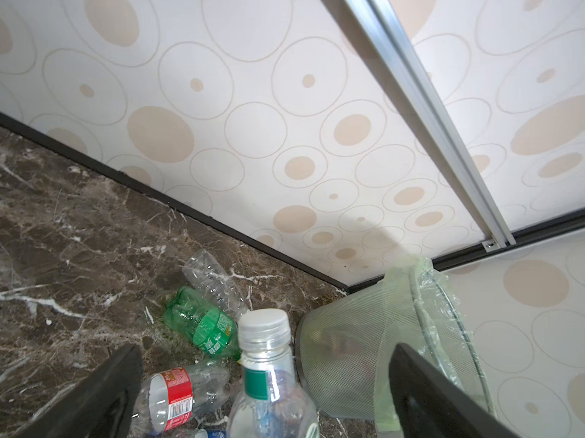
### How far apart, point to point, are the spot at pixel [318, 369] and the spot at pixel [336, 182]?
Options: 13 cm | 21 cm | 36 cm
36 cm

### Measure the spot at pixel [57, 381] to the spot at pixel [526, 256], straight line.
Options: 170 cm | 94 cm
94 cm

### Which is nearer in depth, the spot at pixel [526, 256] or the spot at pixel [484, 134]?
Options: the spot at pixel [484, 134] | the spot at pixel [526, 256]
the spot at pixel [484, 134]

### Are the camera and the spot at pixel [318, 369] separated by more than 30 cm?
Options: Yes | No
Yes

